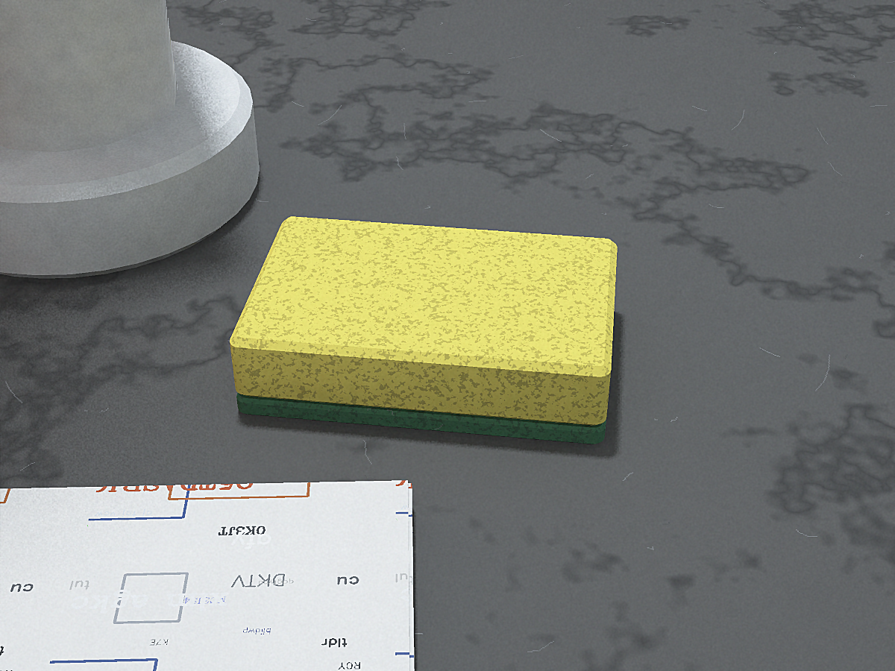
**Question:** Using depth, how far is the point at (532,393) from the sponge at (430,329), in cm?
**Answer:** 3.3 cm

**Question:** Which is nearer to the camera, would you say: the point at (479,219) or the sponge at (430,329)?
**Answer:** the sponge at (430,329)

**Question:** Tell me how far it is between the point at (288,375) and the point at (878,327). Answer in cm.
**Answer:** 18.4 cm

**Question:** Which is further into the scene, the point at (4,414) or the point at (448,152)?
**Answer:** the point at (448,152)

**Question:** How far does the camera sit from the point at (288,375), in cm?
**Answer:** 35.9 cm

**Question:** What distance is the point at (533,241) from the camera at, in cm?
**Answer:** 39.5 cm

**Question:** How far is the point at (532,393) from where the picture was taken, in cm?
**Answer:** 35.1 cm

